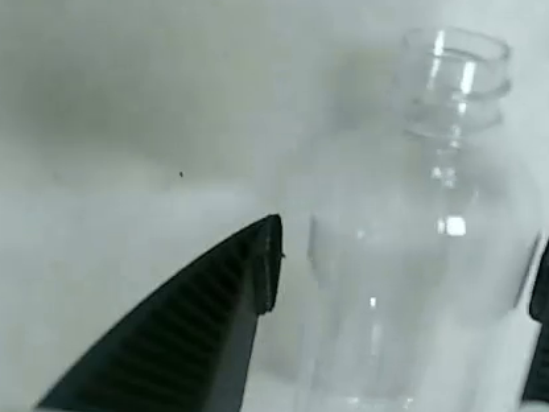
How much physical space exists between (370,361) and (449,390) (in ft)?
0.08

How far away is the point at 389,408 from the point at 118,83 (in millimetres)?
114

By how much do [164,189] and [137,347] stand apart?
56 mm

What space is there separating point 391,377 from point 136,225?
0.08 m

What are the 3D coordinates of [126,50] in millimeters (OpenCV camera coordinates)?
(-32, -34, 130)

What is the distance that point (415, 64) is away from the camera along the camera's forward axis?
0.407 feet

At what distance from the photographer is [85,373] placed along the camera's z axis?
9.2 centimetres

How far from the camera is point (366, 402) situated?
0.17 metres

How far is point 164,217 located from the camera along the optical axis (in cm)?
15.1

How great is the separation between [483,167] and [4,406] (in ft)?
0.52

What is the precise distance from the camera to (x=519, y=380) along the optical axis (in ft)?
0.54

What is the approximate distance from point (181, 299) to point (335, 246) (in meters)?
0.05

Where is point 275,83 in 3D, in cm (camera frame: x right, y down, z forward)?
(0.0, -2.7, 13.0)

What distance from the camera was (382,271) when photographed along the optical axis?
0.15 meters

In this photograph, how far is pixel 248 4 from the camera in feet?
0.40

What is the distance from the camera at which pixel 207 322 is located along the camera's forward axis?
4.12 inches

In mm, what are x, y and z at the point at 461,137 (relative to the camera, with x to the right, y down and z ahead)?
(42, -15, 131)

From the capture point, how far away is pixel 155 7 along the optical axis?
12.4cm
